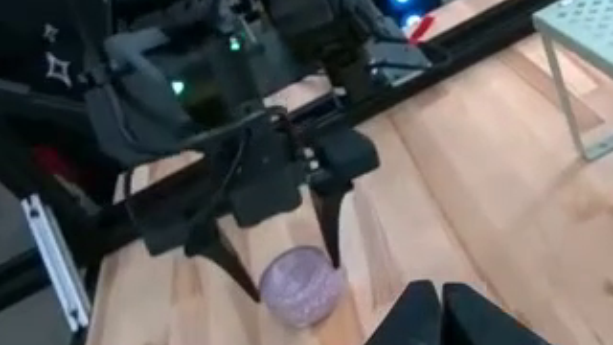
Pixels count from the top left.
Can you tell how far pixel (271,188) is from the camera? The depth is 42.5 cm.
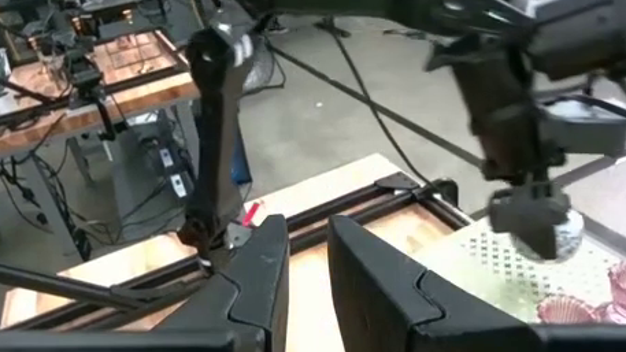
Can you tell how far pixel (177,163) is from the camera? The depth is 214.2 cm.
